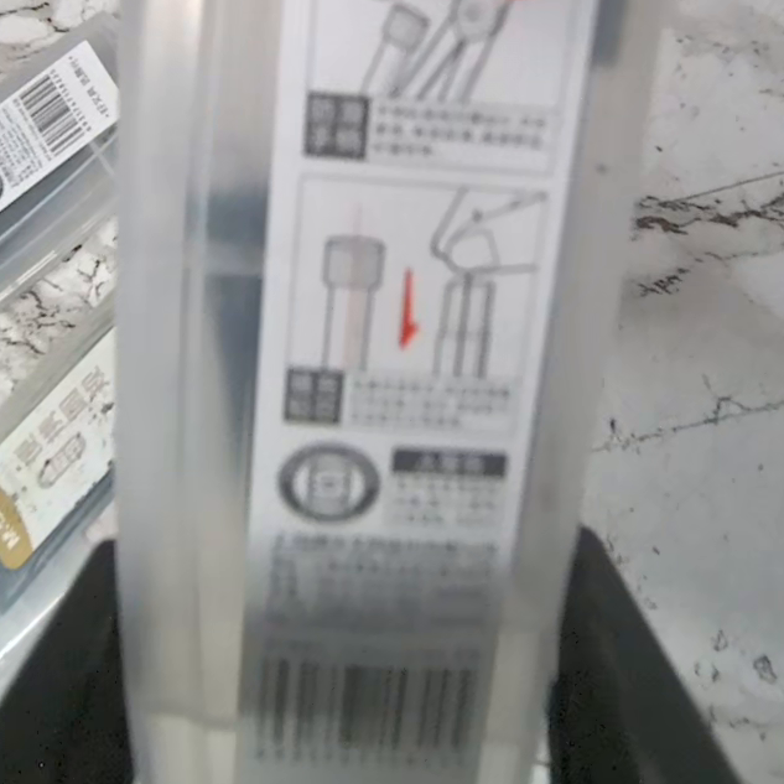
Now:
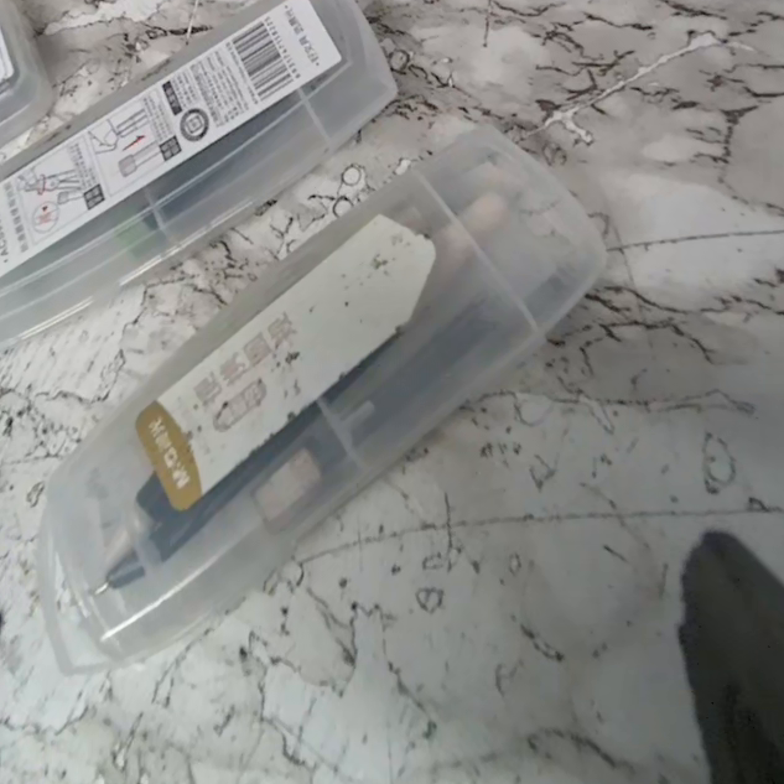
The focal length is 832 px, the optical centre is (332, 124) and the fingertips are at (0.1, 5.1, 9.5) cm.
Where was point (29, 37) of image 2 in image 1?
out of view
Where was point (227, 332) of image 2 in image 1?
[42, 392]
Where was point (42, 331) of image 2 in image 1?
out of view
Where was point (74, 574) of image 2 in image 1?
out of view
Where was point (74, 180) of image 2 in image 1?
out of view
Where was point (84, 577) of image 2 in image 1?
out of view
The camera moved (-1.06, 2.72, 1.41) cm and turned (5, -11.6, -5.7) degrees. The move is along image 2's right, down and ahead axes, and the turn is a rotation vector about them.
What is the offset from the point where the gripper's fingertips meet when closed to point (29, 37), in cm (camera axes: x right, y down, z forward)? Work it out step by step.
Match in image 1: out of view, so can't triangulate
Depth by eye ≈ 25.4 cm
Right of the camera ≈ -9.2 cm
Down from the camera ≈ -2.5 cm
Offset = (right, down, depth) - fingertips = (-9.2, -2.5, 25.4) - (0.1, 5.1, 9.5) = (-9.3, -7.6, 15.9) cm
Would closing now pinch that exact spot? no
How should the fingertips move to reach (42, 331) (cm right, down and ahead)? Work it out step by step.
Match in image 1: out of view, so can't triangulate
Depth by eye ≈ 20.9 cm
Right of the camera ≈ -7.3 cm
Down from the camera ≈ 4.8 cm
Offset = (right, down, depth) - fingertips = (-7.3, 4.8, 20.9) - (0.1, 5.1, 9.5) = (-7.4, -0.3, 11.4) cm
Would closing now pinch that exact spot? no
